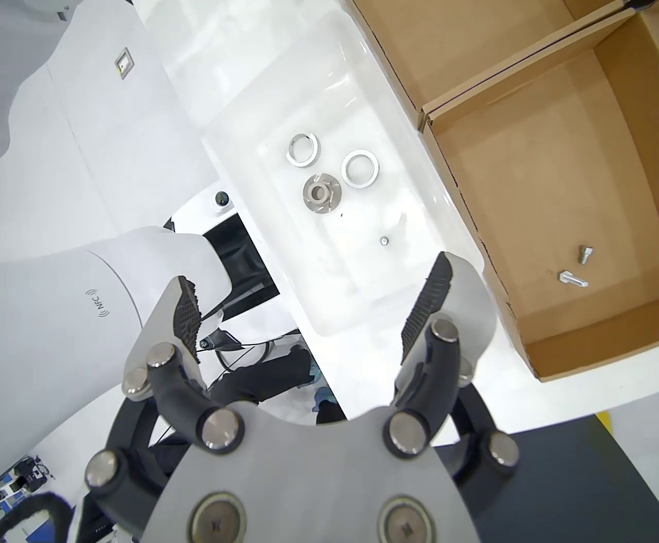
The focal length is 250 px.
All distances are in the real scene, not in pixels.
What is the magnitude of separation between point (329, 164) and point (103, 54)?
167.6cm

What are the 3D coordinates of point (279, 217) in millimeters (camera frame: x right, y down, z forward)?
(-59, -72, 391)

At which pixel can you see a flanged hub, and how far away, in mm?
(322, 191), 348 mm

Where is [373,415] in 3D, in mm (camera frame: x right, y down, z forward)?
(15, 38, 61)

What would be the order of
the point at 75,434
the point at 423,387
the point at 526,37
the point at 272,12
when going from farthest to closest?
the point at 75,434 → the point at 272,12 → the point at 526,37 → the point at 423,387

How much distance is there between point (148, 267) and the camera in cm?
37.6

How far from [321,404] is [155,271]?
1.045 m

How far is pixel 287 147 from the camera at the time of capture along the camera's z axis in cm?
36.0

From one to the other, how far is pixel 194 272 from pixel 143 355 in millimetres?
382

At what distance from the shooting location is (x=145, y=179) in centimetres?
126.6

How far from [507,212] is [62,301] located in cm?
54.8

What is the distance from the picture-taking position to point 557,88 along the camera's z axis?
24.3 cm

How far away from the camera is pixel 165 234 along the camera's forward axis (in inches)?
16.95

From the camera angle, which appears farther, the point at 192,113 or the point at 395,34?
the point at 192,113

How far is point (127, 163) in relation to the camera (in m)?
1.294

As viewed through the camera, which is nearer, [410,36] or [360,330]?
[410,36]

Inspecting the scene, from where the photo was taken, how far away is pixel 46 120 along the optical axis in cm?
149.7

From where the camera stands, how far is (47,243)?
1.797 m
